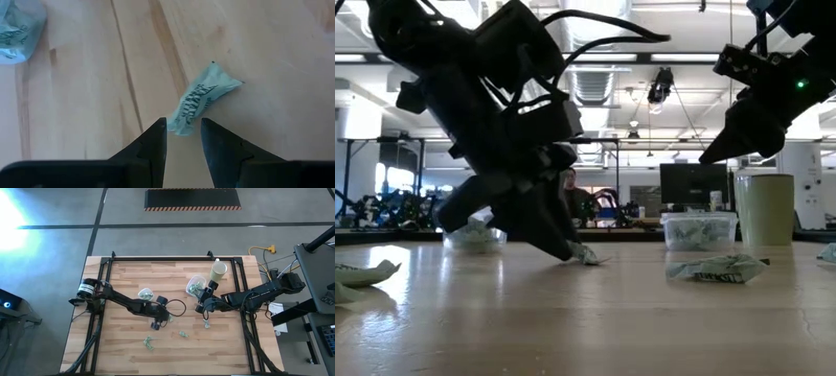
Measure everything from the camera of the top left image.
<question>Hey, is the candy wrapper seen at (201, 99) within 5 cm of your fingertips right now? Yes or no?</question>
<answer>yes</answer>
